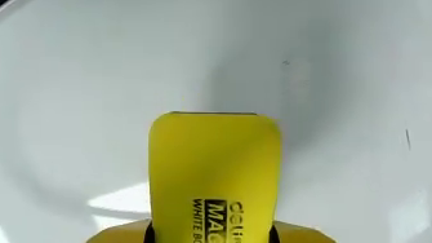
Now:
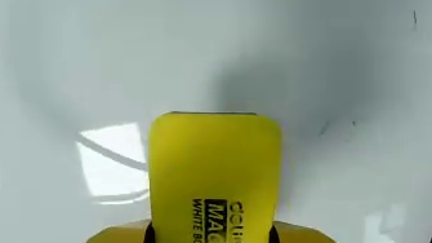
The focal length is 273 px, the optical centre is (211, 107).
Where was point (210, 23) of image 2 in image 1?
hidden
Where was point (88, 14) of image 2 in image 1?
[97, 227]
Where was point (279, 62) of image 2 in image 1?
hidden
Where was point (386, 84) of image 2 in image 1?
[380, 214]
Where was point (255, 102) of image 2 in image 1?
out of view
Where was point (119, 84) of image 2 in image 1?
out of view
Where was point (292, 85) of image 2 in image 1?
out of view
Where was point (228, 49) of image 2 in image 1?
hidden
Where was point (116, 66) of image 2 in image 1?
out of view
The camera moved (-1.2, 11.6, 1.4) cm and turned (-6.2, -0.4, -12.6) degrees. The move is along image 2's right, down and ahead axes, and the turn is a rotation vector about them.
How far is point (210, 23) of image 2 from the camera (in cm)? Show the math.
In image 1: hidden, so can't triangulate
Estimated depth ≈ 17.4 cm
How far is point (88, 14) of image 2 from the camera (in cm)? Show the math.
In image 1: (97, 227)
Lens distortion: too large to triangulate
Estimated depth ≈ 17.3 cm
